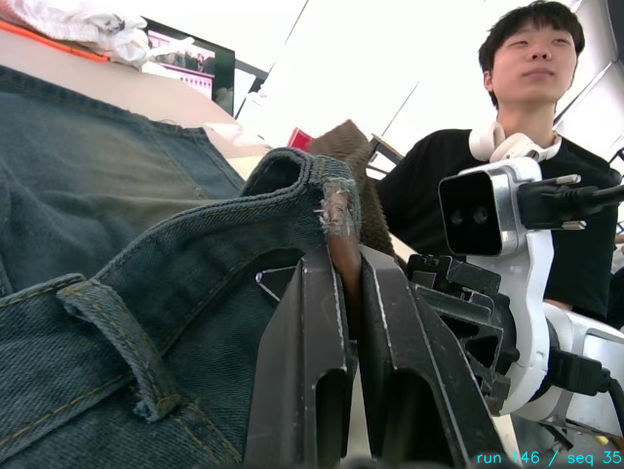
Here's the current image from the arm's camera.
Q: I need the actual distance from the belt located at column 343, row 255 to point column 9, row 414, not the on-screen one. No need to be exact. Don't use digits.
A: Nine centimetres.
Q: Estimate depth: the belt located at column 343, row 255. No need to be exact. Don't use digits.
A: Eight centimetres.
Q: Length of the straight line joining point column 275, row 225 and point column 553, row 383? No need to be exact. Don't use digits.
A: Fifteen centimetres.
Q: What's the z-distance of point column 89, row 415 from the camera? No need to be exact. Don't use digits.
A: Ten centimetres.
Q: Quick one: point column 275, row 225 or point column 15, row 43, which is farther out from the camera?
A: Point column 15, row 43.
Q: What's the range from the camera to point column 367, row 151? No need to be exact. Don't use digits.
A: Fifteen centimetres.
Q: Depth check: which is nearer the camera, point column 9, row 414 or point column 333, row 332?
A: Point column 333, row 332.
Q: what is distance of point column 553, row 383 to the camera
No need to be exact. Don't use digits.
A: Seventeen centimetres.
